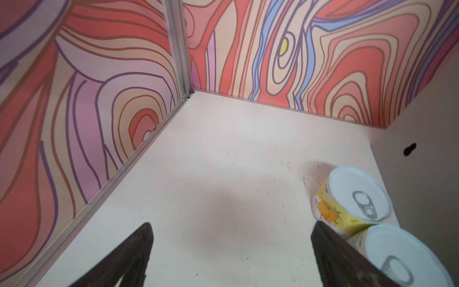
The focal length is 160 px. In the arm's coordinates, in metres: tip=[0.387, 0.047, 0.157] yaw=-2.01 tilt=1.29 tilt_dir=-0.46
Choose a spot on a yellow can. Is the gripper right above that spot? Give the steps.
Yellow can: pixel (352, 201)
Spot straight below the gripper: (221, 281)
Offset right in the picture ≈ 0.164 m
Offset up in the picture ≈ 0.065 m
Picture right, in the arm's axes = (cos(yaw), sin(yaw)) = (cos(-2.01), sin(-2.01)) = (-0.425, -0.905)
Picture up, in the arm's axes = (-sin(yaw), cos(yaw)) = (0.905, -0.425)
Move = offset right · picture right + offset up · picture up = 0.164 · (-0.425, -0.905) + 0.065 · (0.905, -0.425) = (-0.011, -0.176) m
Target = tip + move = (0.387, 0.047) + (-0.011, -0.176) = (0.376, -0.129) m
Distance to move = √((-0.011)² + (-0.176)²) = 0.176 m
Lined up (within 0.02 m)? 0.176 ≥ 0.02, so no
